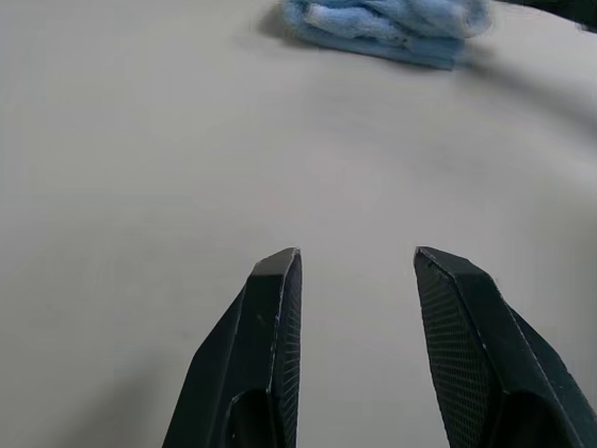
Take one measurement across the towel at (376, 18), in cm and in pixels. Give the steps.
Actual size ≈ 16.7 cm
Edge pixels: (284, 18), (488, 18)
Size in the image = 488 - 284 = 204 px
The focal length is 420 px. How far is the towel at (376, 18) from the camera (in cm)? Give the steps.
Distance = focal length · actual size / size in the image = 420 · 16.7 / 204 = 34.4 cm
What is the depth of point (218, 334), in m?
0.068
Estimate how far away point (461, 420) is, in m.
0.069
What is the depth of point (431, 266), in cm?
8.8
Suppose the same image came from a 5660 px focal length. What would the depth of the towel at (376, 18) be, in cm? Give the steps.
Distance = focal length · actual size / size in the image = 5660 · 16.7 / 204 = 463.3 cm
